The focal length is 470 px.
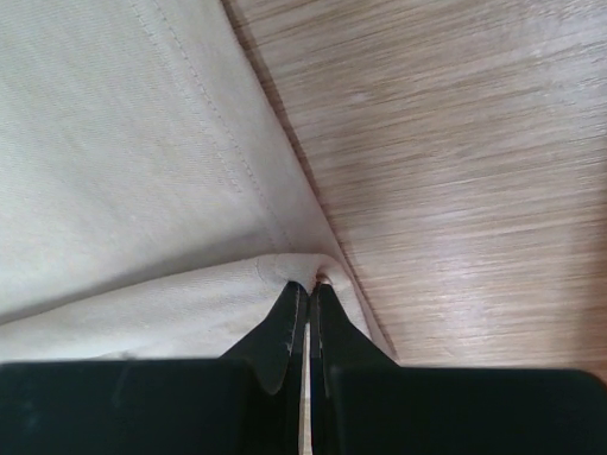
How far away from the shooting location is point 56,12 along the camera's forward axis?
4.83 inches

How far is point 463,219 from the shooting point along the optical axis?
0.141 metres

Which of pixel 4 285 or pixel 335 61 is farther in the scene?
pixel 4 285

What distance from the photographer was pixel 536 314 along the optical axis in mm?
162

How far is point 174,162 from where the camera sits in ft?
0.486

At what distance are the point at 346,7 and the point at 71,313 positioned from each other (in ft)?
0.571

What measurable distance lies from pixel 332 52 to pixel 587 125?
2.65 inches

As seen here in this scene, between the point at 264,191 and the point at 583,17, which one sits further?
the point at 264,191

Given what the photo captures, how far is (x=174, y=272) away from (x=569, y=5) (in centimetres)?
15.3

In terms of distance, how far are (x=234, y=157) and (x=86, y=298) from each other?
112 millimetres

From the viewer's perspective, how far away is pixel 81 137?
0.487 feet

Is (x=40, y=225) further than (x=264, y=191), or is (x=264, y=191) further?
(x=40, y=225)

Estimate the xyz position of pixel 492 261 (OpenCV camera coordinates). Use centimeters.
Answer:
(6.2, 1.1, 15.0)

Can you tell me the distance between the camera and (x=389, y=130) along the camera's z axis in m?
0.127

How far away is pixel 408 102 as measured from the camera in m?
0.121

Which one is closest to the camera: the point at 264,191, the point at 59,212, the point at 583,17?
the point at 583,17

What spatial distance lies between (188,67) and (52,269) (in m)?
0.119

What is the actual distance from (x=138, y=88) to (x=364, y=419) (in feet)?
0.409

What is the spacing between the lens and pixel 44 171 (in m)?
0.161

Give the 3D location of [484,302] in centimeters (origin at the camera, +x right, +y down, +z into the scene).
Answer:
(6.4, 2.7, 16.3)

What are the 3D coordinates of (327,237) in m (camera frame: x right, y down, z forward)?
(0.008, 0.003, 0.156)

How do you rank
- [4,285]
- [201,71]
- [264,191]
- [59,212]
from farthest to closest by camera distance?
[4,285]
[59,212]
[264,191]
[201,71]

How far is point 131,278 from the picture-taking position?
0.628 ft
